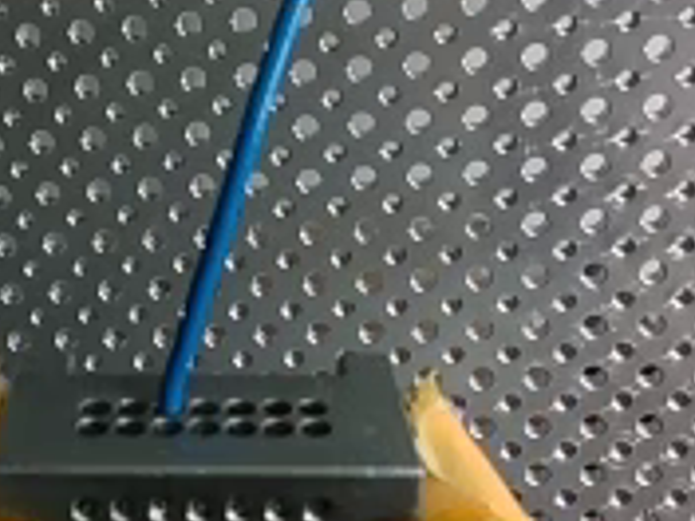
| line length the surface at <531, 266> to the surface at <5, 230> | 20 centimeters |
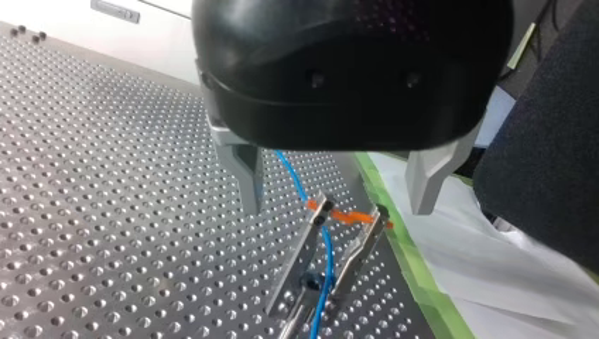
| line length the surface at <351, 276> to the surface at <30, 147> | 37 centimeters |
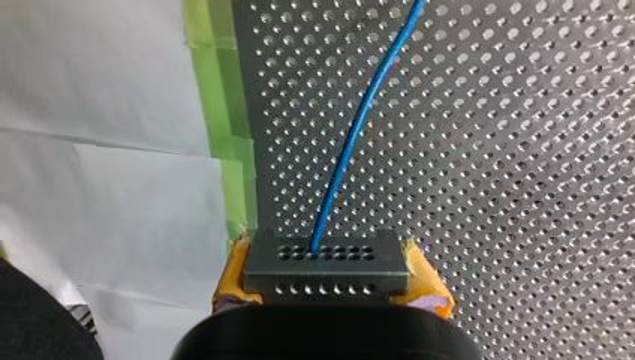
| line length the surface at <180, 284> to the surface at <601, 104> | 54 centimeters |
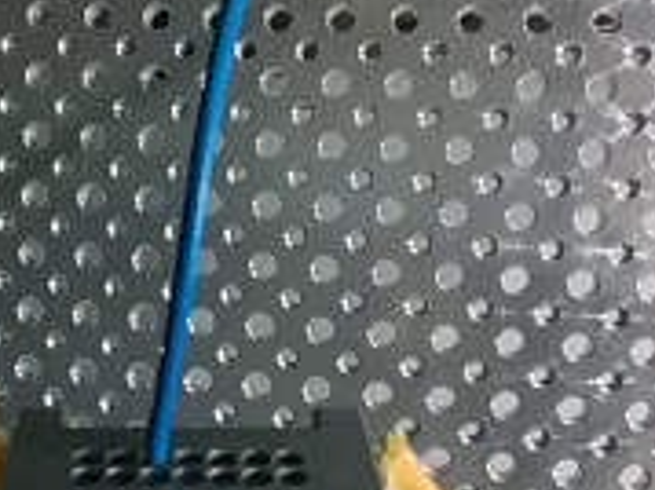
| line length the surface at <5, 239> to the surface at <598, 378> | 20 centimeters |
